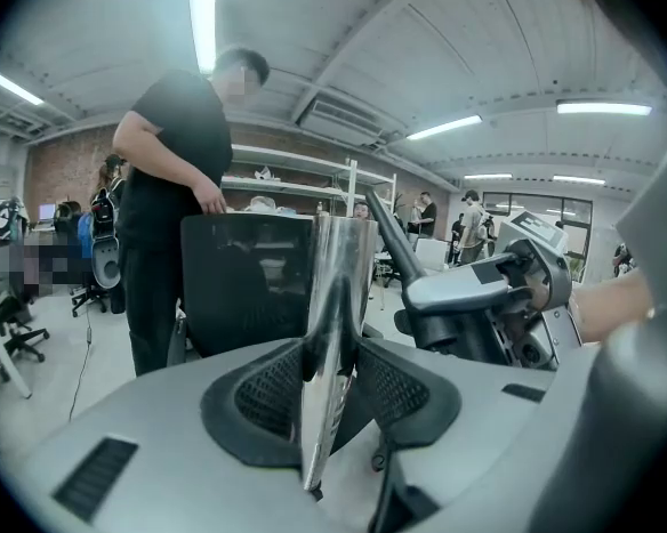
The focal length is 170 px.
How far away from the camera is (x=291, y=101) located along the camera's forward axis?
2056 mm

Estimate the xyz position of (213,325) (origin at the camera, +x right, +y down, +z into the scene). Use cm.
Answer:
(-40.6, 20.7, 50.4)

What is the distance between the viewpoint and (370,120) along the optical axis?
2386 mm

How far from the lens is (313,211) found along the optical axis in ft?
10.181

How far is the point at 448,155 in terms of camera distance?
344.0 centimetres

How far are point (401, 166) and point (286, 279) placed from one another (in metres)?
4.517

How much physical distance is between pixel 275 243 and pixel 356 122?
9.546ft

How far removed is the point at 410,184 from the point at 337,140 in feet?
8.176

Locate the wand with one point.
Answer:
(332, 309)

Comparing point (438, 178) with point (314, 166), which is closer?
point (314, 166)

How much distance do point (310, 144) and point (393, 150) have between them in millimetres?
2215

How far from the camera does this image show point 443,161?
12.534 ft

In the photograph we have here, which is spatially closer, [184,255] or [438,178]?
[184,255]

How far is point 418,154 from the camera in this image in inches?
145.58

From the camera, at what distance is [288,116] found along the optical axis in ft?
8.085

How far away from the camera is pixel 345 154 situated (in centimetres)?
316.7

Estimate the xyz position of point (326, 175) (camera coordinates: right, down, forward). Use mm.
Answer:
(-138, -1759, 3065)

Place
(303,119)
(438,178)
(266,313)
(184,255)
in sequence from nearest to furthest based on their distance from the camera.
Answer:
1. (184,255)
2. (266,313)
3. (303,119)
4. (438,178)
